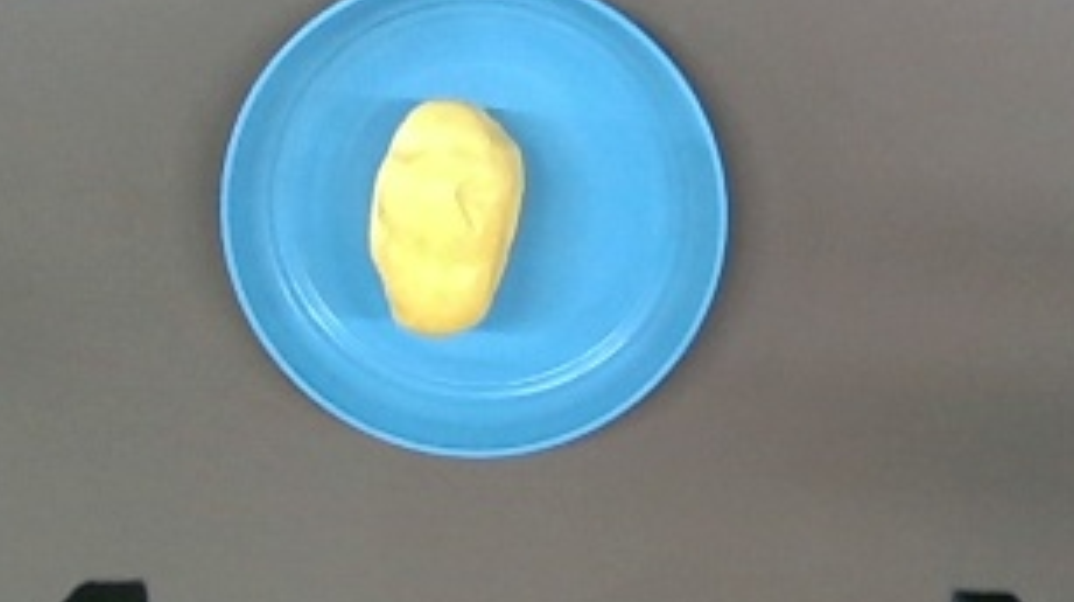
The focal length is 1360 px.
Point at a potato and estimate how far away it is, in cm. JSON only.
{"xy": [449, 215], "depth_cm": 49.4}
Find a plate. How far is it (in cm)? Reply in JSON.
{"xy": [617, 162], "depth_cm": 54.7}
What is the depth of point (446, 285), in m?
0.50
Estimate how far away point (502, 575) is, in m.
0.58
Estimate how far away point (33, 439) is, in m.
0.57
